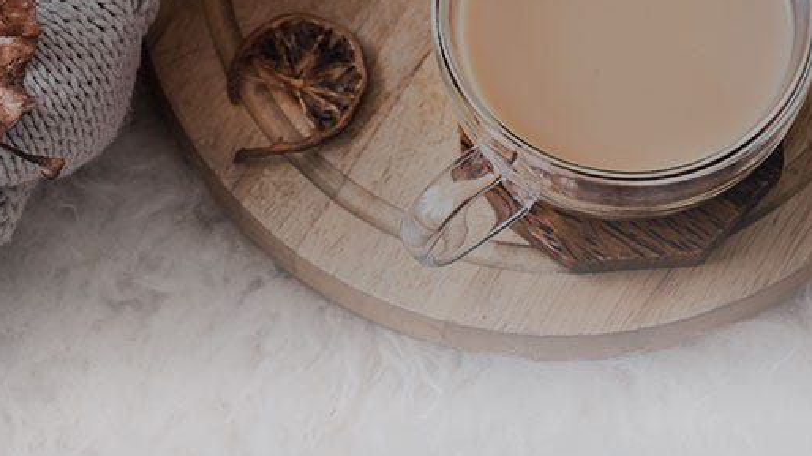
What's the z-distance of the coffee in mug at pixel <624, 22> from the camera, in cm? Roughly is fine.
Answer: 66 cm
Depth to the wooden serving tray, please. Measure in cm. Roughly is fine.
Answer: 69 cm
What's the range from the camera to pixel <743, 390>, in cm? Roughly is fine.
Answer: 71 cm
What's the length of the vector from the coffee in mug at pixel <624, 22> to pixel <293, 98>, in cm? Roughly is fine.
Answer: 10 cm
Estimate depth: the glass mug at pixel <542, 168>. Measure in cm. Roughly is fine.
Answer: 64 cm
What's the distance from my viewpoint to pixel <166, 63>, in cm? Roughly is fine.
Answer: 70 cm
